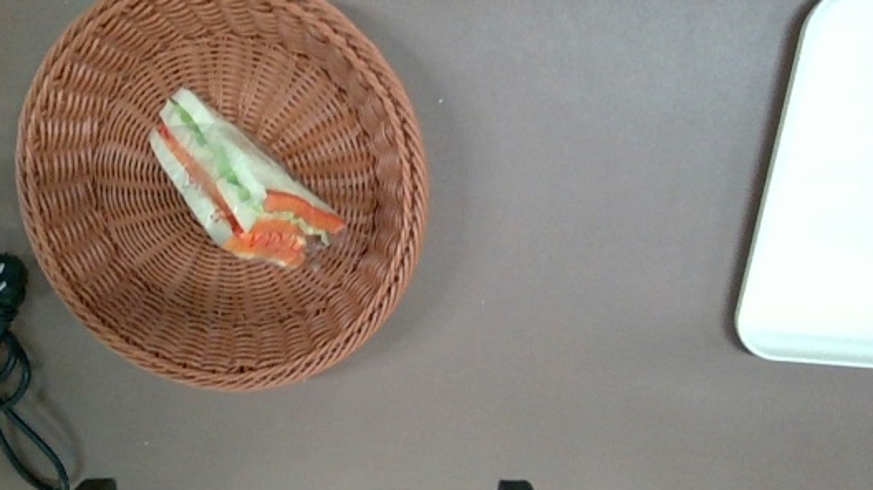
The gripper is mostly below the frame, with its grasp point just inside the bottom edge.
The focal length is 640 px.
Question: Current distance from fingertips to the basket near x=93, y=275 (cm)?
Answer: 38.5 cm.

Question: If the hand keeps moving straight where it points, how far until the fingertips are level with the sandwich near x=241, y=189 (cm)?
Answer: 23.1 cm.

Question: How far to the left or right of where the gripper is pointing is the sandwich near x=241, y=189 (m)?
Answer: Left by 0.057 m.

